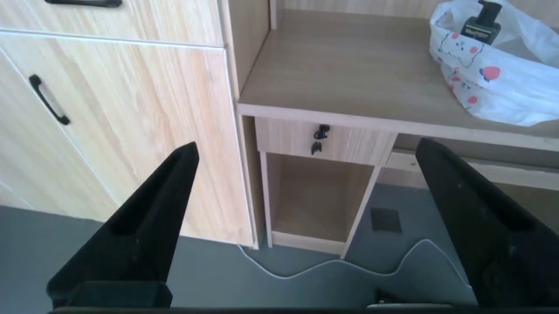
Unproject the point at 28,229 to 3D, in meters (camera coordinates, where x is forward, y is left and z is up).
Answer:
(1.085, 0.942, -0.249)

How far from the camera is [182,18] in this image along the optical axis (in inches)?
17.49

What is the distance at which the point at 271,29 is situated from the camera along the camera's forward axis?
0.74 metres

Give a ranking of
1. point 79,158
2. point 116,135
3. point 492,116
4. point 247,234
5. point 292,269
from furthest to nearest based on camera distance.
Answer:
point 292,269
point 247,234
point 79,158
point 116,135
point 492,116

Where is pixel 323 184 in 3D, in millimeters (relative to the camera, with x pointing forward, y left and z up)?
(1099, -177, -80)

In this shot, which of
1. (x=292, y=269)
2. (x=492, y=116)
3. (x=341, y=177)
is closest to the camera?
(x=492, y=116)

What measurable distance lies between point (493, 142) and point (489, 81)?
11.2cm

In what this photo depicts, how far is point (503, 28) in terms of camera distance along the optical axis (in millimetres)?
617

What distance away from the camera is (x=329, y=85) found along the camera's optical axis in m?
0.59

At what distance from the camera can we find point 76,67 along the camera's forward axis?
54.1 centimetres

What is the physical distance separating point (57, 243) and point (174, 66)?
955 mm

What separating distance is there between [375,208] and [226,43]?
925 mm

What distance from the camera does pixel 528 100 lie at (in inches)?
19.07

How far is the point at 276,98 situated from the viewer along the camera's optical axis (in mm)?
563

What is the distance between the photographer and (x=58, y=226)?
109.6cm

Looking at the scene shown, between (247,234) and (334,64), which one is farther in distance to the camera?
(247,234)

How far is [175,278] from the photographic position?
0.99 meters

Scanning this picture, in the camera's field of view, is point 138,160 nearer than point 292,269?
Yes

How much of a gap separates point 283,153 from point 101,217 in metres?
0.77

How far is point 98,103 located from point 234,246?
2.222ft

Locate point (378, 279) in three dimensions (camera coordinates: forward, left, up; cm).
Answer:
(99.9, -35.4, -40.5)

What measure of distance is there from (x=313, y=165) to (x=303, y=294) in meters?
0.47

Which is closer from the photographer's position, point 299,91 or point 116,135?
point 299,91
